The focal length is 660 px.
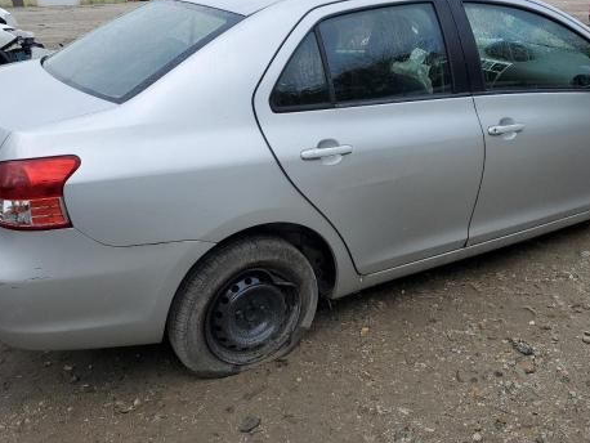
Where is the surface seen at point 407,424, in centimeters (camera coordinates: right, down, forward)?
(44, 80, 260)

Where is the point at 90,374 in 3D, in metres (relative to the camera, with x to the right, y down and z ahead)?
(-0.90, 0.67, 2.97)

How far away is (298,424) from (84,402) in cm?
90

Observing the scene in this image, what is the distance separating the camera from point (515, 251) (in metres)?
3.97

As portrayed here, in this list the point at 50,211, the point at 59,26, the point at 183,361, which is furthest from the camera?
the point at 59,26

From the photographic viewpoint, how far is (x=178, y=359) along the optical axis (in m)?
3.00

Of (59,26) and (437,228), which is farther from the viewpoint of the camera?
(59,26)

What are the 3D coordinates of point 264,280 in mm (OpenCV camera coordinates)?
(-129, 252, 2845)

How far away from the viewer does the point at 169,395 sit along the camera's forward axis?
2794 millimetres

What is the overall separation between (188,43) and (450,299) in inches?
73.6

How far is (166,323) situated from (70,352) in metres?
0.74

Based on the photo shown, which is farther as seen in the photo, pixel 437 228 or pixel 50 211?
pixel 437 228

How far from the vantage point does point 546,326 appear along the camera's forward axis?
126 inches

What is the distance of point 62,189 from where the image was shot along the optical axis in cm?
227

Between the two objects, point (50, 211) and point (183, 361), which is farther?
point (183, 361)

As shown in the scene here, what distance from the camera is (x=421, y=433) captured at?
255 cm

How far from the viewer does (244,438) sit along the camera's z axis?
101 inches

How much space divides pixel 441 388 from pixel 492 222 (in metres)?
1.02

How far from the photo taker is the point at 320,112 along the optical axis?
273 centimetres

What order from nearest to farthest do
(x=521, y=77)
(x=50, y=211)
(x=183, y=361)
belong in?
(x=50, y=211) → (x=183, y=361) → (x=521, y=77)

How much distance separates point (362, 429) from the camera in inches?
101

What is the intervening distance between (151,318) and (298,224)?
69cm

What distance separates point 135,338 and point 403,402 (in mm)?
1112
